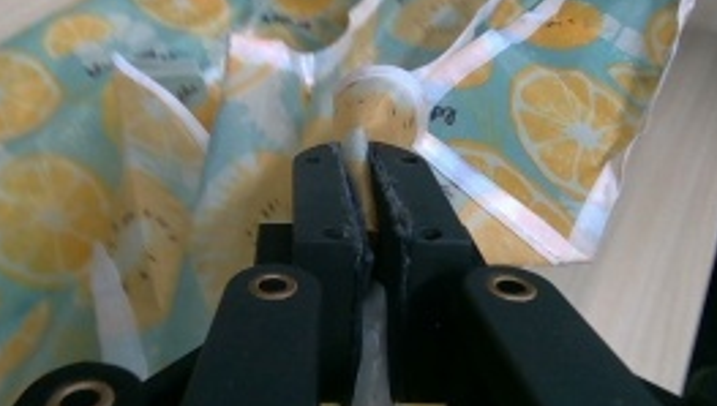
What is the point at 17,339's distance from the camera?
188 mm

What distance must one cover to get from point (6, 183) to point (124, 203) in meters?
0.043

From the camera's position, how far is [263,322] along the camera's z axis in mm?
65

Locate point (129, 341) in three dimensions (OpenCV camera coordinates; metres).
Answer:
(-0.075, 0.045, 0.190)

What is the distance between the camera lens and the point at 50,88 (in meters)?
0.231

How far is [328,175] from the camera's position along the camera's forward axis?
0.097 metres

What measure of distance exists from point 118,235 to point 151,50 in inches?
3.64

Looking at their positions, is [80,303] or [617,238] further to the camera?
[617,238]

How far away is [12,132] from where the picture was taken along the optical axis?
21.5cm

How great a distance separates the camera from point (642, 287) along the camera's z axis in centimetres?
30.3

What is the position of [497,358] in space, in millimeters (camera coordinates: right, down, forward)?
(14, 16, 64)

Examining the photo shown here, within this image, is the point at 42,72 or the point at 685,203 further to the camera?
the point at 685,203

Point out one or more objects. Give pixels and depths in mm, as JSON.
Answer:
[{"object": "bag", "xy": [1, 186], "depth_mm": 204}]

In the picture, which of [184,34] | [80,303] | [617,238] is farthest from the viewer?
[617,238]

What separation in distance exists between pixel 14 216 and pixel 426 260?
0.605ft

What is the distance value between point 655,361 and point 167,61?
10.18 inches

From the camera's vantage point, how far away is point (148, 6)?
0.278 m

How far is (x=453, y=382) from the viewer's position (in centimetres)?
7.9
